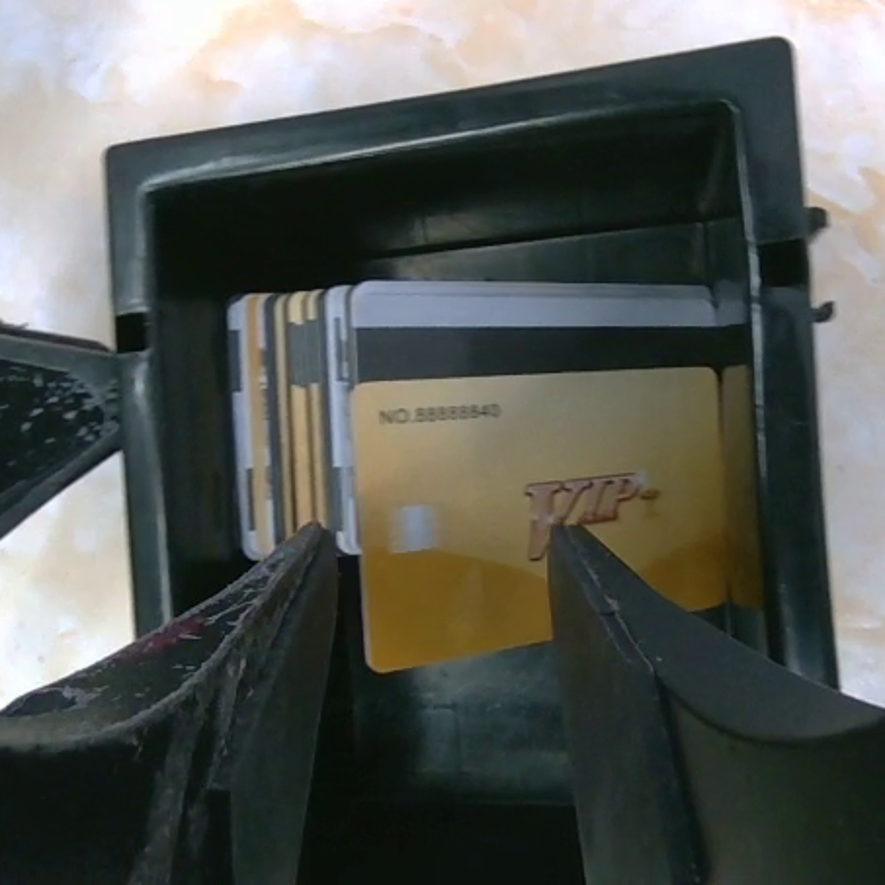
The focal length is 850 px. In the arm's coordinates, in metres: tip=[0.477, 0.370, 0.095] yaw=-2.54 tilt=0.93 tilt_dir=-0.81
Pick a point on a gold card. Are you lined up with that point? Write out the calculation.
Gold card: pixel (499, 456)
Going straight down, the gripper lands at: (445, 538)
Offset right in the picture ~ 0.010 m
Offset up in the picture ~ 0.014 m
Picture right, in the arm's axes = (cos(yaw), sin(yaw)) = (cos(-2.54), sin(-2.54)) = (-0.824, -0.566)
Picture up, in the arm's axes = (-sin(yaw), cos(yaw)) = (0.566, -0.824)
Move = offset right * picture right + offset up * picture up = 0.010 * (-0.824, -0.566) + 0.014 * (0.566, -0.824) = (0.000, -0.017) m
Target = tip + move = (0.477, 0.370) + (0.000, -0.017) = (0.477, 0.353) m
Distance to move = sqrt(0.000**2 + (-0.017)**2) = 0.017 m
Lined up (within 0.02 m)? 0.017 < 0.02, so yes
